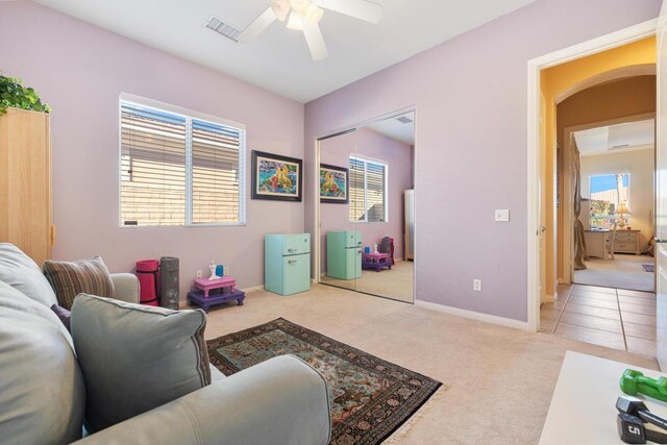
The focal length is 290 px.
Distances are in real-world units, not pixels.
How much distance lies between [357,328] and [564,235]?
3.74 m

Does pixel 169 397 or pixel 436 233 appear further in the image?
pixel 436 233

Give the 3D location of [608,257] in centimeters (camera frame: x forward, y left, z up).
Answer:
(670, -638, -82)

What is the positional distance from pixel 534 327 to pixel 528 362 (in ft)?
2.24

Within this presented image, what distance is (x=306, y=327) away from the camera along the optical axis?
2.67m

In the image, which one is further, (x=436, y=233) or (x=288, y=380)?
(x=436, y=233)

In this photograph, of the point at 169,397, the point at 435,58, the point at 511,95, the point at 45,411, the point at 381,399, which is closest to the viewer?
the point at 45,411

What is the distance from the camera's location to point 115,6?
2533 mm

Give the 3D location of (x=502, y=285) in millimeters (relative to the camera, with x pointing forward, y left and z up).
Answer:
(2713, -1593, -588)

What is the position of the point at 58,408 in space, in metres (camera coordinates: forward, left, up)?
(0.52, 0.50, -0.34)

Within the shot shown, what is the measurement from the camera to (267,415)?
68 centimetres

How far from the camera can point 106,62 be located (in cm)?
286

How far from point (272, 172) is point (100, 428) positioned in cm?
375

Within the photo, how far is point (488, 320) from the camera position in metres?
2.79

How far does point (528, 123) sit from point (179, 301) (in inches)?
158

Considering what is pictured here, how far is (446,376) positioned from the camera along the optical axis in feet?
6.07

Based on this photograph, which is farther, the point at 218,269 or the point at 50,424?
the point at 218,269

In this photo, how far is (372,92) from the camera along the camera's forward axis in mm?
3779

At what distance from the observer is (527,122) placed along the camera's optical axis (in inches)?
101

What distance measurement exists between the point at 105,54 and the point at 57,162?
45.9 inches

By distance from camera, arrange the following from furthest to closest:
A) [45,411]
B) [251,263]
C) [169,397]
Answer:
[251,263], [169,397], [45,411]

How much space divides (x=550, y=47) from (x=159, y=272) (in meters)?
4.21

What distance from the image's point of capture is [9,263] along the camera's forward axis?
1149 millimetres
